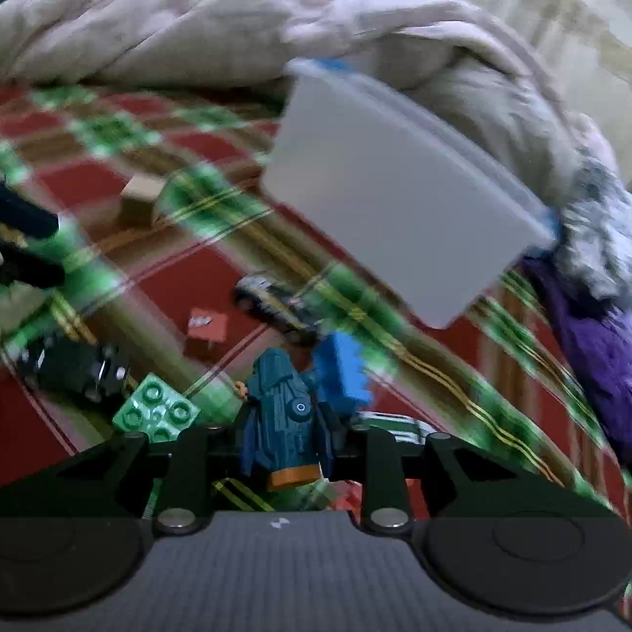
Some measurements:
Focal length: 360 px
the toy car @ 258,295 actual length (inches) = 2.5
sensor-to-teal toy @ 156,411 distance (inches) = 6.0
the white container @ 420,205 distance from viewpoint (inches) = 10.2
sensor-to-wooden block @ 139,196 distance (inches) = 9.5
